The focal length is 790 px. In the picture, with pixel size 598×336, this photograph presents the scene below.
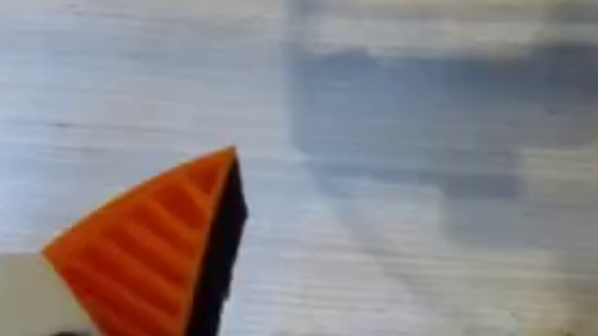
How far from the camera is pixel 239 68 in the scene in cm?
28.9

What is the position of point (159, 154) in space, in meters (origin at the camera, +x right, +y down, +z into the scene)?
(-0.052, -0.005, 0.312)

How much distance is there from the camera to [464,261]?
0.975ft

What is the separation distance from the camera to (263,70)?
0.943 feet

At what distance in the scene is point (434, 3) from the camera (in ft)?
0.859

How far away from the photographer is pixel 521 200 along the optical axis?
28.2cm

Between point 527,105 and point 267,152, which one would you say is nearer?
point 527,105

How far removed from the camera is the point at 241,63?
0.289 meters

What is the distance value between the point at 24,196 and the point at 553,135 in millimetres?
207

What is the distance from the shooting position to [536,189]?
0.914 ft

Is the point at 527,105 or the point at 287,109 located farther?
the point at 287,109

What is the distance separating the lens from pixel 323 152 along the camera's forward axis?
0.294m

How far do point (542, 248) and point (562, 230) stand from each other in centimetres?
1.0

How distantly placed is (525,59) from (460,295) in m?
0.098

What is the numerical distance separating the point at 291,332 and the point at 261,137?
0.280 feet

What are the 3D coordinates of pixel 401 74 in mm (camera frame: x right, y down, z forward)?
(36, -33, 275)

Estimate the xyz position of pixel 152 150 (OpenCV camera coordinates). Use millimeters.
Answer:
(-54, -7, 312)

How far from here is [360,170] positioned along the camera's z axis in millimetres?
293

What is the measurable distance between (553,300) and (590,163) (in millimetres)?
58

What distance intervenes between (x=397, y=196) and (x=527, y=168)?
0.162 ft
